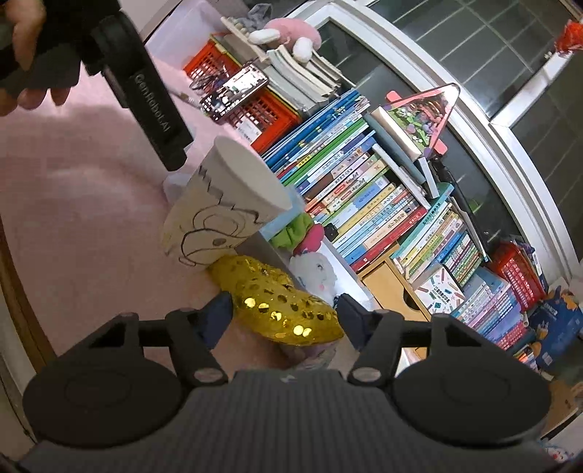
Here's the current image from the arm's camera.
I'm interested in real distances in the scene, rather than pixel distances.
Going straight from the spot at pixel (372,272) to the spot at pixel (370,31) covers 786 mm.
The gold sequinned pouch at (281,306) lies at roughly 158 mm from the camera.
The camera's distance to the white plush at (315,271) comes out to 292 mm.
Measured from the camera, the spot at pixel (194,8) is 482 mm away.
From the lens, the spot at pixel (370,31) is about 702 mm away.
